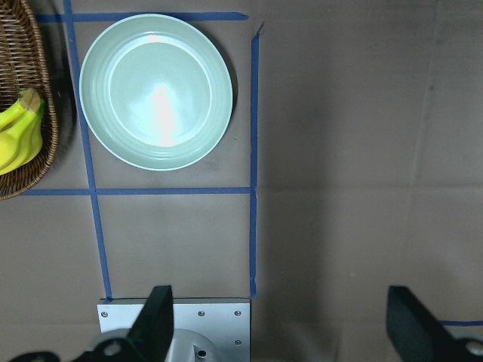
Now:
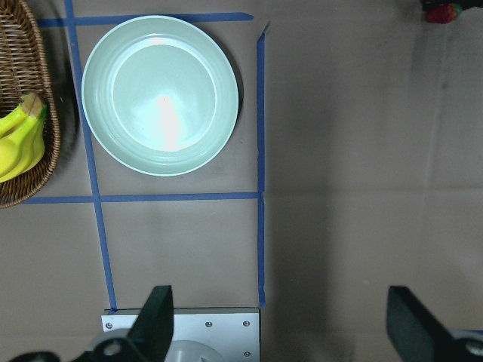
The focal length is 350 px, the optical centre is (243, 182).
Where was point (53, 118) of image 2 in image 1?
[52, 112]
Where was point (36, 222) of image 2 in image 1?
[34, 213]
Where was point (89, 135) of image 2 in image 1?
[86, 129]
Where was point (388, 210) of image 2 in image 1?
[375, 206]
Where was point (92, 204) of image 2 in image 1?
[89, 196]
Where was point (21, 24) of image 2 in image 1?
[19, 19]
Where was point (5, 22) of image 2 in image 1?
[3, 17]
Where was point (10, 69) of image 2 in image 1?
[9, 63]
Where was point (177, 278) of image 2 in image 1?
[172, 269]
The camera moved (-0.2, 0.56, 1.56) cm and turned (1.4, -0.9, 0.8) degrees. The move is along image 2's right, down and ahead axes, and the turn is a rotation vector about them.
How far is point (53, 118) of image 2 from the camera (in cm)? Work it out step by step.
Match in image 1: (52, 112)
Lens distortion: small
Without the rotation = (52, 112) rotated by (-1.4, 0.9, -0.8) degrees = (59, 124)
Shift in x = 59 - 53 = 6 px, too small to triangulate
Depth by eye ≈ 43.1 cm
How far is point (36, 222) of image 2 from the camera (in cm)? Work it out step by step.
Match in image 1: (34, 213)
Lens distortion: small
Without the rotation = (34, 213) rotated by (-1.4, 0.9, -0.8) degrees = (41, 224)
Shift in x = 41 - 36 = 5 px, too small to triangulate
Depth by eye ≈ 51.6 cm
